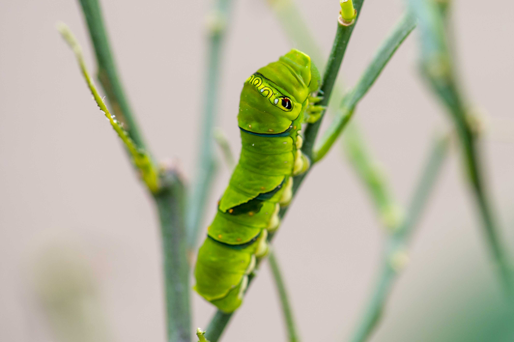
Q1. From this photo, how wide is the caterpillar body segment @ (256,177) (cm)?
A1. 1.0 centimeters

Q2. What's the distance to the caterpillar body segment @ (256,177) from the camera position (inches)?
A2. 4.7 inches

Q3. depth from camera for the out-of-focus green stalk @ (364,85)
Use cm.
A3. 10.0 centimeters

